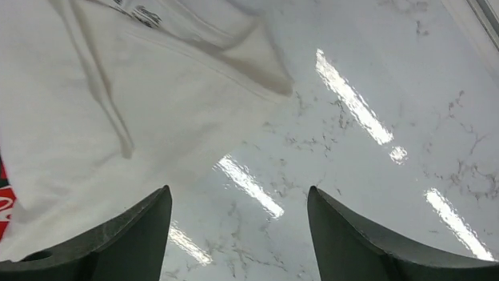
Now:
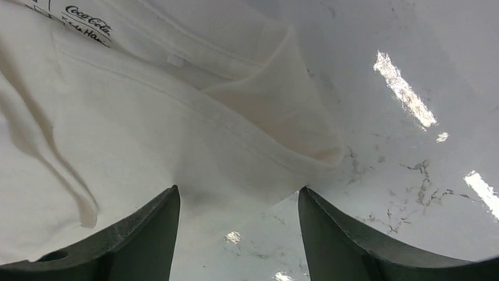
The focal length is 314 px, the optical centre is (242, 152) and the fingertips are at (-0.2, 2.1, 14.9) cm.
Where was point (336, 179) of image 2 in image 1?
[290, 113]
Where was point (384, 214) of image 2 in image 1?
[321, 137]
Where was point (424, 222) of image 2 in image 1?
[344, 140]
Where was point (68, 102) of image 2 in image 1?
[126, 64]
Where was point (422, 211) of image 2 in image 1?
[343, 133]
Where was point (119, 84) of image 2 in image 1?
[161, 52]
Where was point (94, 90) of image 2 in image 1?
[145, 57]
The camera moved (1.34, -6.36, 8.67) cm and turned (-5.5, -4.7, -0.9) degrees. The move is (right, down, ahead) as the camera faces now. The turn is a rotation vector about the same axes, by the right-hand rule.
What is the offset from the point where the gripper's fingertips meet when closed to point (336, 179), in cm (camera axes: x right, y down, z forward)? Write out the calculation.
In image 1: (290, 113)
Lens distortion: small
With the camera's turn undone = (290, 113) rotated by (5.5, 4.7, 0.9) degrees = (319, 82)
Parallax in y = 82 - 179 = -97 px
Pixels from centre = 82 - 152 = -70 px
Depth = (focal length * move down - pixels from centre * move ahead) / parallax = (314 * (-6.36) - (-70) * 8.67) / (-97) = (-1997.04 - (-606.9)) / (-97) = -1390.14 / (-97) = 14.3 cm
Right of the camera = (x - centre x) * depth / focal length = (336 - 242) * 14.3 / 314 = 4.3 cm
Down from the camera = (y - centre y) * depth / focal length = (179 - 152) * 14.3 / 314 = 1.2 cm
Offset = (right, down, depth) - fingertips = (4.3, 1.2, 14.3) - (-0.2, 2.1, 14.9) = (4.5, -0.9, -0.6) cm
Between the fingers? maybe
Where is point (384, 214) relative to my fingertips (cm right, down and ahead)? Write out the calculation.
In image 1: (321, 137)
Lens distortion: small
With the camera's turn undone = (321, 137) rotated by (5.5, 4.7, 0.9) degrees = (350, 107)
Parallax in y = 107 - 214 = -107 px
Pixels from centre = 107 - 152 = -45 px
Depth = (focal length * move down - pixels from centre * move ahead) / parallax = (314 * (-6.36) - (-45) * 8.67) / (-107) = (-1997.04 - (-390.15)) / (-107) = -1606.89 / (-107) = 15.0 cm
Right of the camera = (x - centre x) * depth / focal length = (384 - 242) * 15.0 / 314 = 6.8 cm
Down from the camera = (y - centre y) * depth / focal length = (214 - 152) * 15.0 / 314 = 3.0 cm
Offset = (right, down, depth) - fingertips = (6.8, 3.0, 15.0) - (-0.2, 2.1, 14.9) = (7.0, 0.9, 0.1) cm
Between the fingers? no
